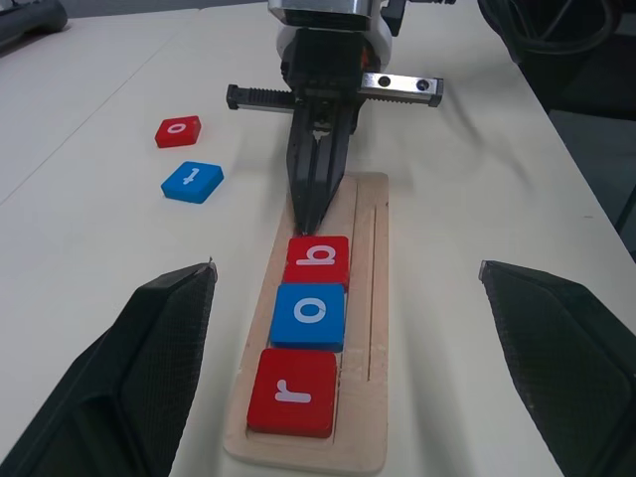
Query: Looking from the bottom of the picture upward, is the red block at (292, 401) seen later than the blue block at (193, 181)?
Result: no
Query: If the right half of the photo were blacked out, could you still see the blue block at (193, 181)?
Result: yes
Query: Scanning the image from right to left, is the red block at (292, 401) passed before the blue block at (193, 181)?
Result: yes
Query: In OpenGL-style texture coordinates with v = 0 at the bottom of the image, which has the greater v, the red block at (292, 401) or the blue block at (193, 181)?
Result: the blue block
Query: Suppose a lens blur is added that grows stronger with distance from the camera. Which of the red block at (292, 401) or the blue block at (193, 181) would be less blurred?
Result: the red block
